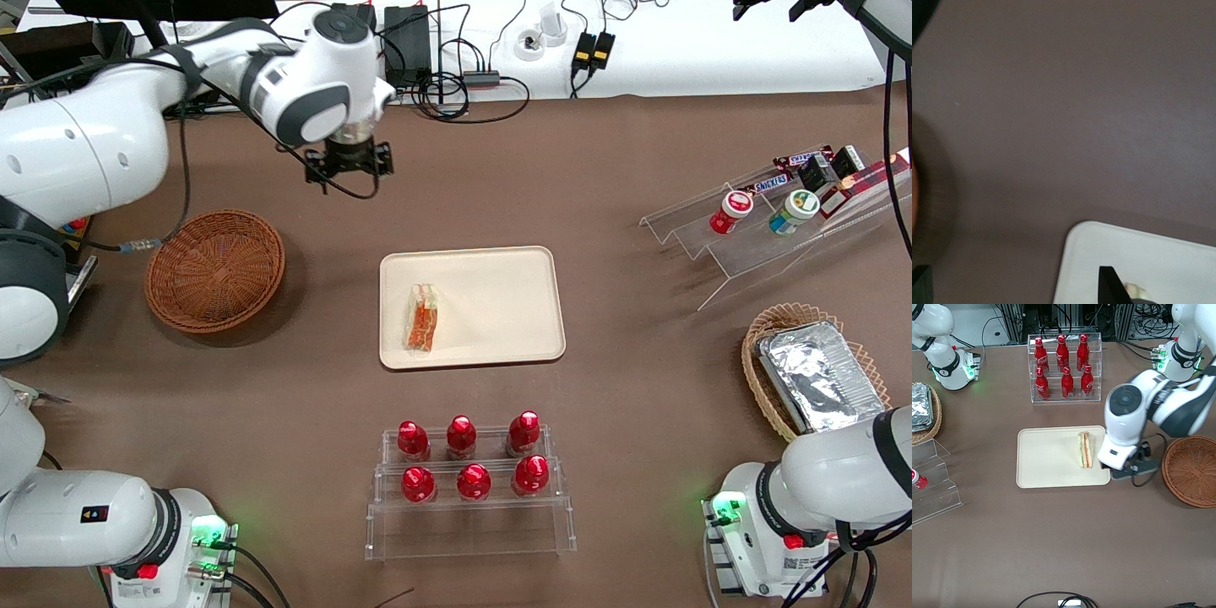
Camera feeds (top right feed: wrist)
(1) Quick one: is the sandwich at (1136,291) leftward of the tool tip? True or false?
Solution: False
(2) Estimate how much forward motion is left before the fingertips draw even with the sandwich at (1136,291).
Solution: Approx. 19.4 centimeters
